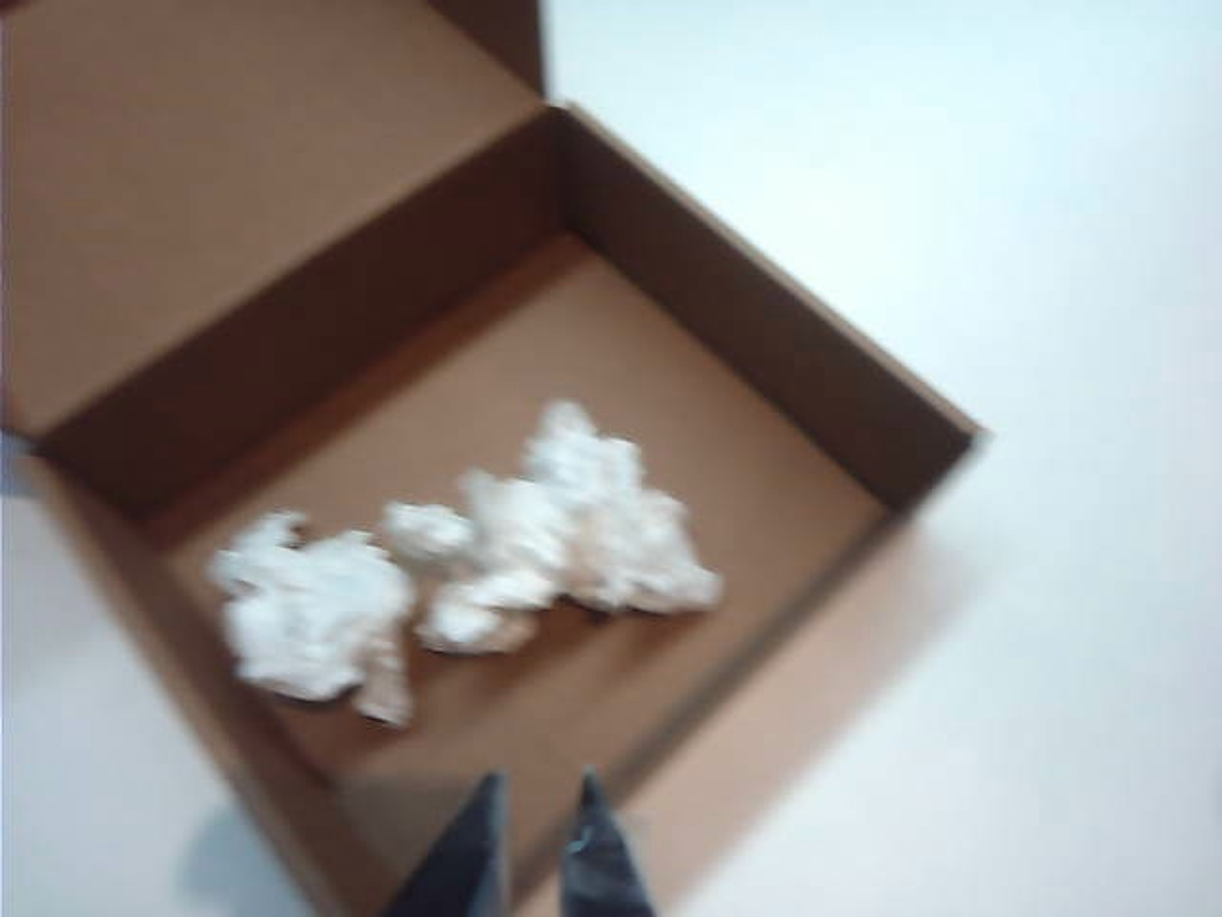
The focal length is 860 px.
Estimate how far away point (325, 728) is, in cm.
26.7
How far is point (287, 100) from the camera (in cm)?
30.1
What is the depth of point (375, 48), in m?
0.31
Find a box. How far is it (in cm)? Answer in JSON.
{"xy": [316, 253], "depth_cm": 27.3}
